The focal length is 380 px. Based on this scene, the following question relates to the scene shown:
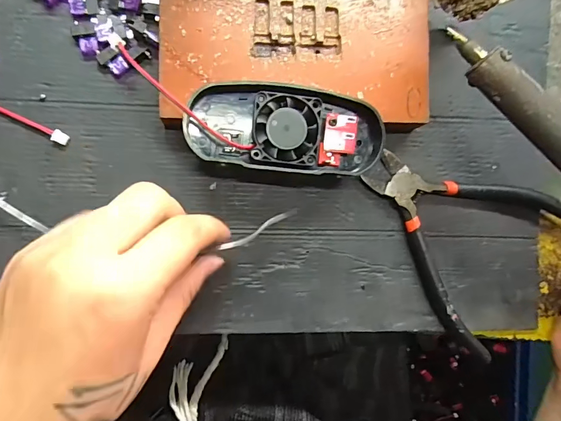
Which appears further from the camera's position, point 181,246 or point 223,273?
point 223,273

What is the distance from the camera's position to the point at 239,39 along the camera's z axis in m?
0.24

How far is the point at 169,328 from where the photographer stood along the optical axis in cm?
19.0

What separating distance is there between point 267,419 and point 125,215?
0.760ft

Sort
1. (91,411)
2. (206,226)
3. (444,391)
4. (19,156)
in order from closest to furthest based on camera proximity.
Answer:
(91,411), (206,226), (19,156), (444,391)

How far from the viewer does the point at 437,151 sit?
0.28 m

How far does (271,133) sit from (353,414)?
0.901ft

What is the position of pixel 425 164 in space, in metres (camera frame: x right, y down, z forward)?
(0.100, -0.032, 0.272)

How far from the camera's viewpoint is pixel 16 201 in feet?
0.76

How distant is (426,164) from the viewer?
273 millimetres

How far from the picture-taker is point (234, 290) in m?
0.25

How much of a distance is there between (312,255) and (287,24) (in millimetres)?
149

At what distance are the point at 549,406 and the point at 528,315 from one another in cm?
6.5

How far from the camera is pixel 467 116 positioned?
0.912ft

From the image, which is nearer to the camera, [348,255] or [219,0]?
[219,0]

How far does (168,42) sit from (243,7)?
0.169 ft

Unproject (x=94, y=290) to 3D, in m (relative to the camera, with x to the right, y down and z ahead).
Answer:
(-0.071, 0.030, 0.142)

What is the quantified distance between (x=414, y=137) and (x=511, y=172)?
0.07 metres

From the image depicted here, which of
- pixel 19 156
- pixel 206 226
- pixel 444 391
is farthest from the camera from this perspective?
pixel 444 391

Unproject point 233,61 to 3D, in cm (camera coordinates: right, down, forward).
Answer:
(-2.9, -9.2, 23.5)

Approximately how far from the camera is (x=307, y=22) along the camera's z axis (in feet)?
0.80

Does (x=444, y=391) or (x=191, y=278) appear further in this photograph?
(x=444, y=391)

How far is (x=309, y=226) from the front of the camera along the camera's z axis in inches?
10.28
